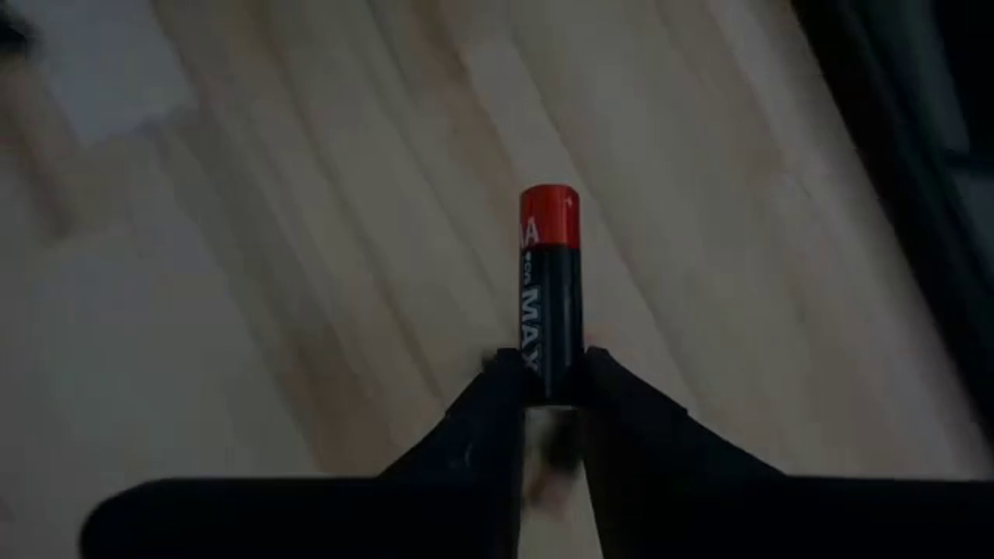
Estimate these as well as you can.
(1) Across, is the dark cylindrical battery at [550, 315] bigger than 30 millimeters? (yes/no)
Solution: No
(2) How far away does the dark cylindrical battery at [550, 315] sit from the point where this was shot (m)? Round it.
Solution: 0.10
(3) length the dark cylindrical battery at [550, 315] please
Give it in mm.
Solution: 46
